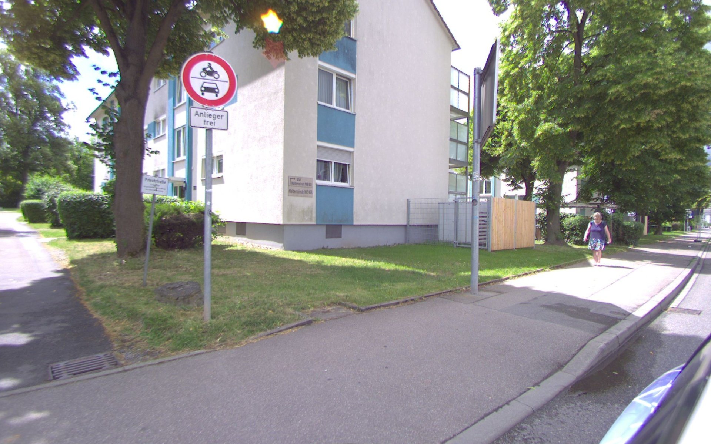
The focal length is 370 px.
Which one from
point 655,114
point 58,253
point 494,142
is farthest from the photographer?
point 494,142

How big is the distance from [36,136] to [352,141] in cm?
5923

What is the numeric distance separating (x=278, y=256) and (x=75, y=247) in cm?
612

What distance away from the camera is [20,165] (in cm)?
5068

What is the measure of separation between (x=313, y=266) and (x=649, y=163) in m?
26.7

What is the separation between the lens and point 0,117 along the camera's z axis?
46102 mm

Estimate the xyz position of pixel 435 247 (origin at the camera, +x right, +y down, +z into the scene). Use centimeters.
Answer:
(299, 100, 1295)

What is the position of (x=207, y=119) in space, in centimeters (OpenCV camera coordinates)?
(-164, -108, 421)

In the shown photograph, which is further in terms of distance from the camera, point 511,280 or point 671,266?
point 671,266

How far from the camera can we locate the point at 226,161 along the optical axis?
14.3m

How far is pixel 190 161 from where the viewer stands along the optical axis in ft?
55.3

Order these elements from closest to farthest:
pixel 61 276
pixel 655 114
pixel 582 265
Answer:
pixel 61 276, pixel 582 265, pixel 655 114

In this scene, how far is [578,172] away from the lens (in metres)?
33.1

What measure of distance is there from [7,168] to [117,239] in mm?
59788

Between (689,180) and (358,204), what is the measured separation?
2737cm

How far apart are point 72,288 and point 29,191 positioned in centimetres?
3542

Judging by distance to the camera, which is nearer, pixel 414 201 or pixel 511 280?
pixel 511 280

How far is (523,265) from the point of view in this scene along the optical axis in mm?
9848

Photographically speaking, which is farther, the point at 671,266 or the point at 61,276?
the point at 671,266

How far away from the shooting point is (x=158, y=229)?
9942 millimetres

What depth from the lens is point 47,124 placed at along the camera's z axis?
56.7 meters

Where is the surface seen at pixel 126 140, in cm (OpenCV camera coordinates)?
(-487, -162, 797)

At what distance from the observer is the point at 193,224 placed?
10472mm
